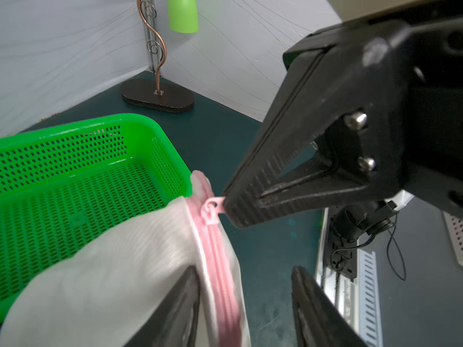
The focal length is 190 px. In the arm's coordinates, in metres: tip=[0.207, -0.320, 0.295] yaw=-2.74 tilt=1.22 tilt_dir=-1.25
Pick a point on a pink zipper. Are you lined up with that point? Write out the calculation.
Pink zipper: pixel (218, 261)
Spot straight below the gripper: (206, 332)
Error right in the image ≈ -0.016 m, ignoring height (the point only appears right of the landing spot because of the viewpoint)
Error up in the image ≈ 0.001 m
Image right, in the arm's axes = (cos(yaw), sin(yaw)) = (cos(-2.74), sin(-2.74)) = (-0.920, -0.391)
Image up, in the arm's axes = (-sin(yaw), cos(yaw)) = (0.391, -0.920)
Move = error right · image right + error up · image up = -0.016 · (-0.920, -0.391) + 0.001 · (0.391, -0.920) = (0.015, 0.005) m
Target = tip + move = (0.207, -0.320) + (0.015, 0.005) = (0.222, -0.315) m
Length of the move = √(0.015² + 0.005²) = 0.016 m
Lined up (within 0.02 m)? 0.016 < 0.02, so yes
